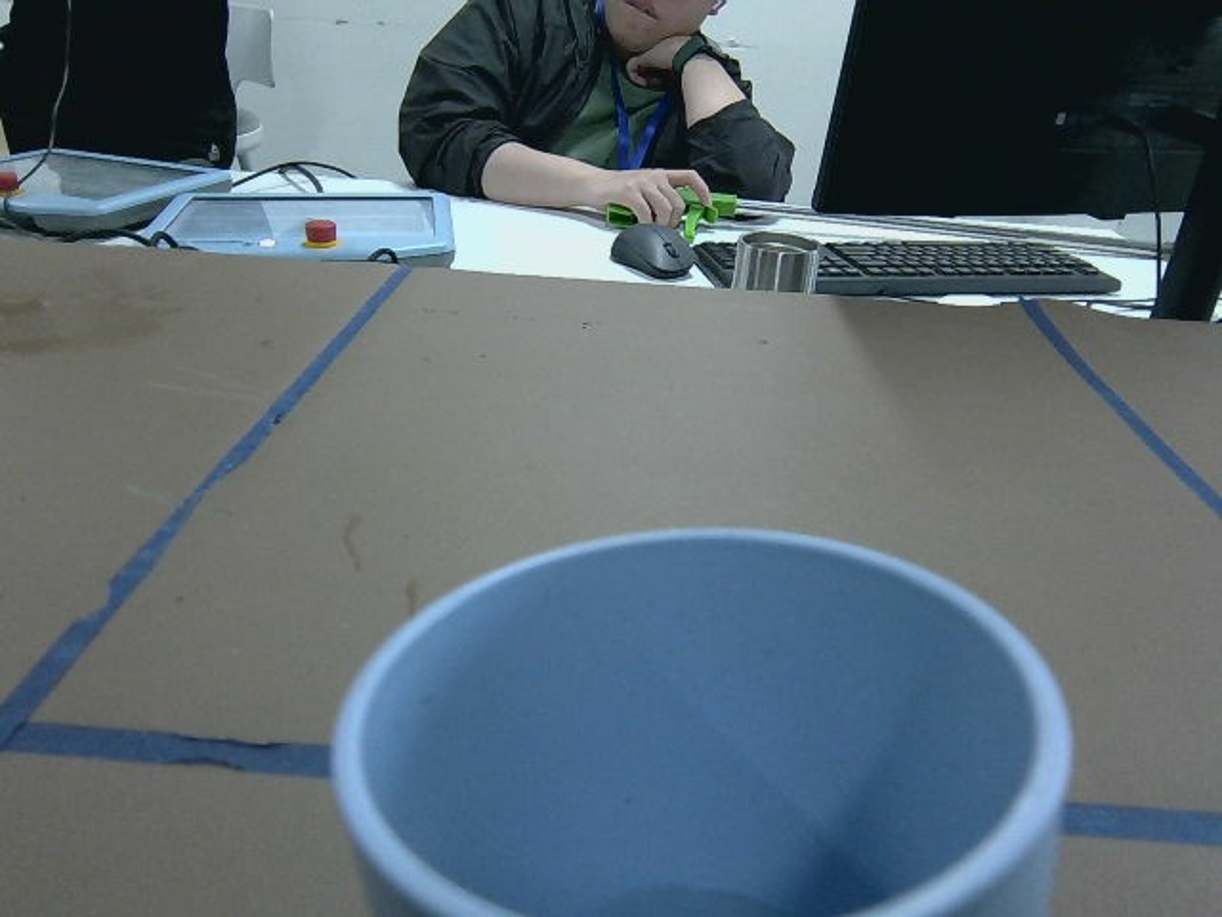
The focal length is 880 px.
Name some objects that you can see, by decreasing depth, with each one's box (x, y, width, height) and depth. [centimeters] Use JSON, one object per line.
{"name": "white chair", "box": [225, 2, 50, 168], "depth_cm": 166.7}
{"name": "light blue control box", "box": [0, 149, 231, 84], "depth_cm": 95.8}
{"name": "black keyboard", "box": [693, 241, 428, 55], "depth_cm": 93.2}
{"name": "black computer mouse", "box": [611, 224, 84, 55], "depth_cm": 92.6}
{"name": "light blue control box", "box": [145, 189, 309, 77], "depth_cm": 92.2}
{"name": "black computer monitor", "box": [811, 0, 411, 319], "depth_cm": 60.8}
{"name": "metal cup", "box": [731, 231, 88, 61], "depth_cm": 60.2}

